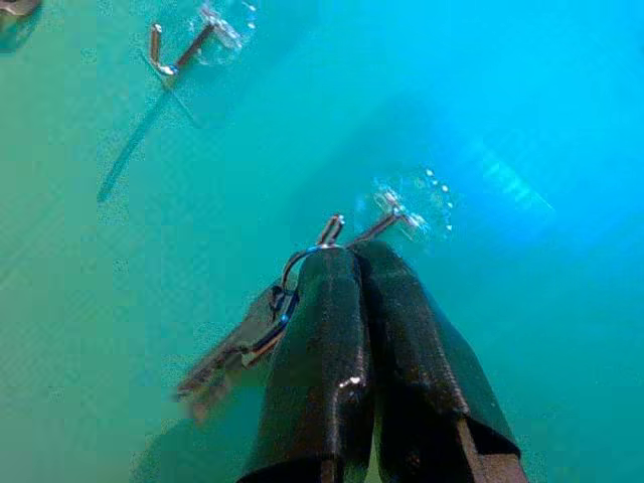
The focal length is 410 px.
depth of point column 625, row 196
around 10.5 centimetres
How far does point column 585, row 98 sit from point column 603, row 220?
around 3.4 centimetres
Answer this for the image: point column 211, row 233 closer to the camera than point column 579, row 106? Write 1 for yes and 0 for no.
0
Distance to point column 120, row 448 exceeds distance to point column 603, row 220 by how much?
around 2.8 centimetres
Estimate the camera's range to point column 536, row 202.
around 11.0 centimetres
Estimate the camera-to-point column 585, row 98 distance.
around 11.0 centimetres
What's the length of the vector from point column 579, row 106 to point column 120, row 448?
around 17.4 centimetres
